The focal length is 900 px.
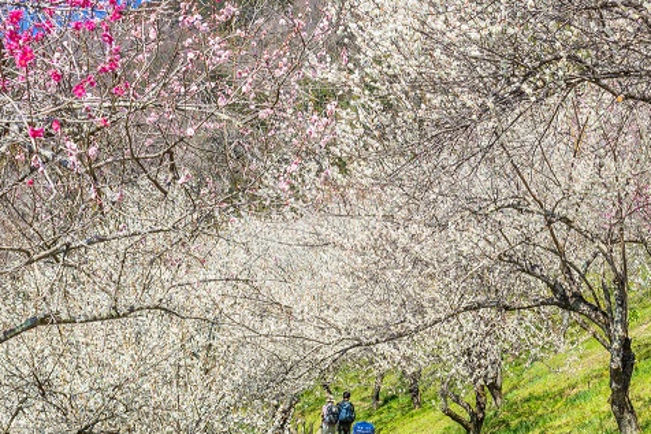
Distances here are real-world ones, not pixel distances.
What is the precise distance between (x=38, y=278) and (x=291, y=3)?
8182mm

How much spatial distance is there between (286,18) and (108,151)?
2543 mm

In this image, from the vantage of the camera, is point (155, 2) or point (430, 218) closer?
point (155, 2)

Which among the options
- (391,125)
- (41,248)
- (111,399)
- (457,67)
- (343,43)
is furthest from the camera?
(343,43)

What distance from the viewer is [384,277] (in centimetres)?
1793

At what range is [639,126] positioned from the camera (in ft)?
34.6

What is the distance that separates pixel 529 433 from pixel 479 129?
9.39 m

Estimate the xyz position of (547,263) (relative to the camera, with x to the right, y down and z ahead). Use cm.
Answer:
(354, 75, 1412)

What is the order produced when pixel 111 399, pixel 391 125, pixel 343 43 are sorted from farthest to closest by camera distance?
pixel 343 43 → pixel 391 125 → pixel 111 399

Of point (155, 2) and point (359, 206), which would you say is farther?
point (359, 206)

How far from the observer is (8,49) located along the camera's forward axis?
17.6ft

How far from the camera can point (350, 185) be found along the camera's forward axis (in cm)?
1908

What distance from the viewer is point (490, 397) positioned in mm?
22442

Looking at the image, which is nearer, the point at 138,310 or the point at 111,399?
the point at 138,310

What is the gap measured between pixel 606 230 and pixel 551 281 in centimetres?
102

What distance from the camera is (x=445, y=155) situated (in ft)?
32.9

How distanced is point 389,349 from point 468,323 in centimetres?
208

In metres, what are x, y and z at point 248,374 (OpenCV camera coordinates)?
(-1.62, 3.39, 19.99)

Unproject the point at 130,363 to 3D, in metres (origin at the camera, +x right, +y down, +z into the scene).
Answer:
(-2.88, 2.20, 14.20)

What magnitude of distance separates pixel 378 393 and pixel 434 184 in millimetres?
24070

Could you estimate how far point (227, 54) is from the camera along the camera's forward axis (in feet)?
26.9

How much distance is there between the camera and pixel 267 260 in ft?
89.1

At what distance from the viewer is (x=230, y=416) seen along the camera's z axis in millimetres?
14884
